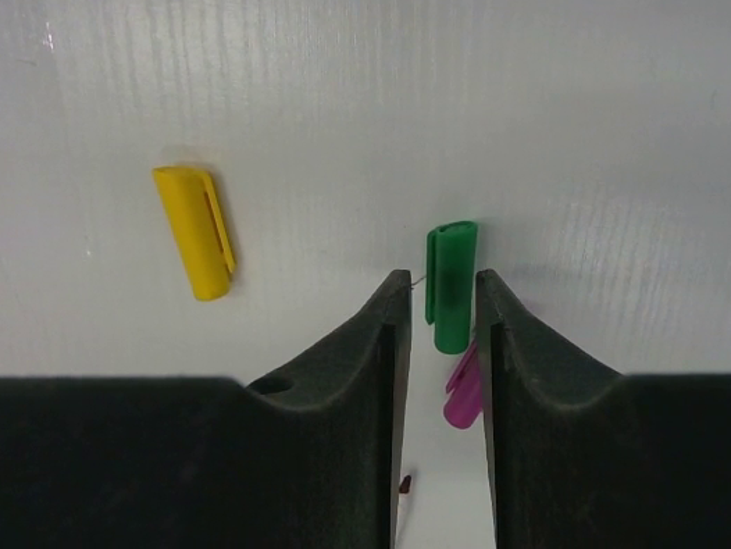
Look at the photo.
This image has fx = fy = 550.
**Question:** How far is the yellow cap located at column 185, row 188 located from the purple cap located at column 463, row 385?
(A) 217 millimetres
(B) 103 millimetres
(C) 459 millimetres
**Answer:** (B) 103 millimetres

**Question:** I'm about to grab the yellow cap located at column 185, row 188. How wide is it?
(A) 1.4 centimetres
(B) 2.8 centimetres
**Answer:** (A) 1.4 centimetres

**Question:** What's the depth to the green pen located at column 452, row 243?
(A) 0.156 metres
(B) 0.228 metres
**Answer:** (A) 0.156 metres

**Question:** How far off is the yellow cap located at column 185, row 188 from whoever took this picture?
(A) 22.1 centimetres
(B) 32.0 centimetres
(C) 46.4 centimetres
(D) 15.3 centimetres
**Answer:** (D) 15.3 centimetres

